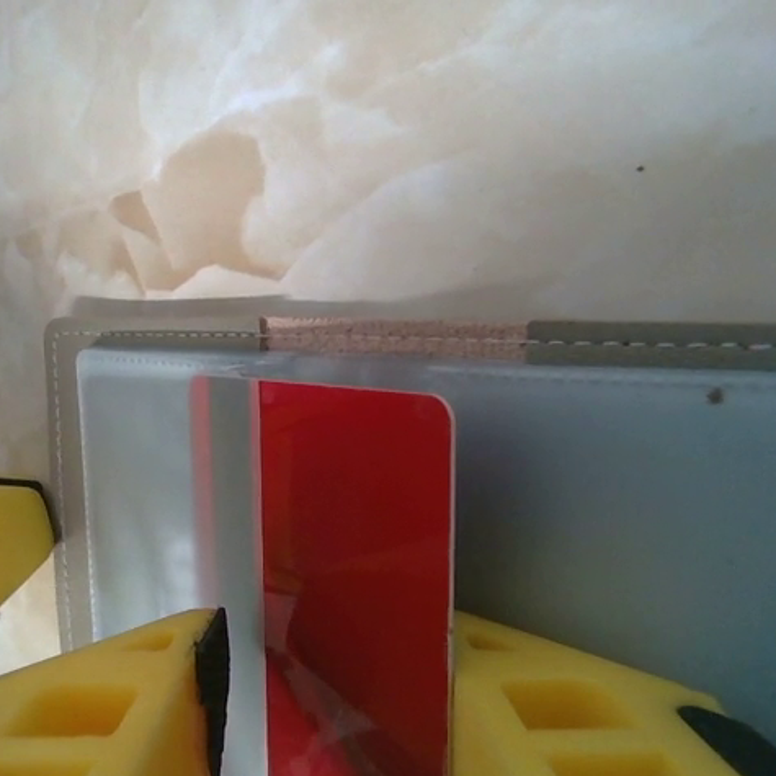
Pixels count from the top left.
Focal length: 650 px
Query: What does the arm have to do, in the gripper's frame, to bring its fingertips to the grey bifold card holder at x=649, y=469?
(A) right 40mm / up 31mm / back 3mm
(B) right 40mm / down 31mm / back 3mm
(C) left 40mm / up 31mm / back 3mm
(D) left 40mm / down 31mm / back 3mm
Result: A
